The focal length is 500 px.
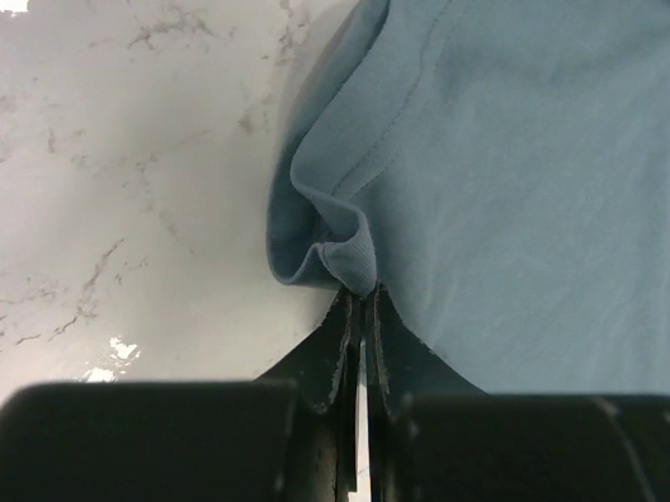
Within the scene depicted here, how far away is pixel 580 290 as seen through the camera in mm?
225

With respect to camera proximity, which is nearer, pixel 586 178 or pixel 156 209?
pixel 156 209

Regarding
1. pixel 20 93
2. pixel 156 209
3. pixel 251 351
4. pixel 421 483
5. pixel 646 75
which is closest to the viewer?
pixel 421 483

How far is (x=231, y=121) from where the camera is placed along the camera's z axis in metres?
0.135

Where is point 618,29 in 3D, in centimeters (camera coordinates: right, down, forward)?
(10.9, -8.5, 18.0)

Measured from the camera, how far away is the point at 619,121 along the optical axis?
0.197 metres

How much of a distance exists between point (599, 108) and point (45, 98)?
0.189 m

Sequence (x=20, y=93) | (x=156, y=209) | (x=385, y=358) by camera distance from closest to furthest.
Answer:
(x=385, y=358) → (x=20, y=93) → (x=156, y=209)

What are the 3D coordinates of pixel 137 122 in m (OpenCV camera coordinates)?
(-0.049, -0.032, 0.125)

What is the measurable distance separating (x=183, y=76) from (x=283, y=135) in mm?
31

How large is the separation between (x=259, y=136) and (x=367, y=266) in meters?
0.048

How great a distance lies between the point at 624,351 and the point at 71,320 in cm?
25.6

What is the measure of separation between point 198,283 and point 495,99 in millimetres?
117

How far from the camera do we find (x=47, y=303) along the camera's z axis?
13.1 cm

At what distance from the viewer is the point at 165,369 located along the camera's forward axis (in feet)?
0.496

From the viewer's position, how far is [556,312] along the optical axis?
22.2 centimetres

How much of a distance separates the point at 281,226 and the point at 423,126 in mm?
57

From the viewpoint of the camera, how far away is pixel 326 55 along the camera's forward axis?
140 millimetres

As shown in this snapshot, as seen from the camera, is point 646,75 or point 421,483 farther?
point 646,75

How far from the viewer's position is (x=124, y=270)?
5.37 inches

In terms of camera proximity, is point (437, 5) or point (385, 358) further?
point (437, 5)

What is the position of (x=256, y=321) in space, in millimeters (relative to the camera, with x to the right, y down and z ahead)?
(-24, 22, 159)

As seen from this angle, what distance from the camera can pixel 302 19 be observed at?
0.134m
